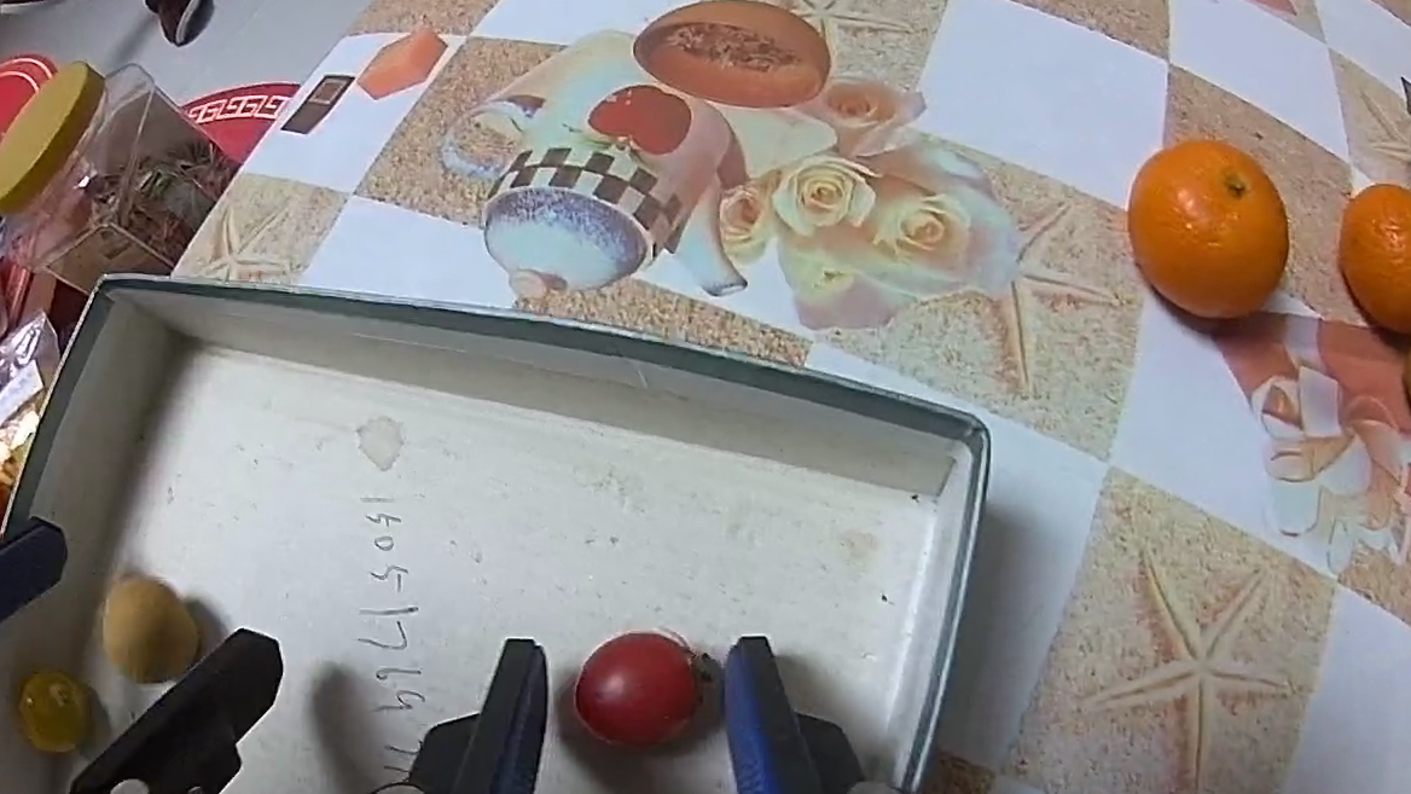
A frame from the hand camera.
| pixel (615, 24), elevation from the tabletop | 0 cm |
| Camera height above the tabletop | 14 cm |
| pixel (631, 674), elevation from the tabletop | 2 cm |
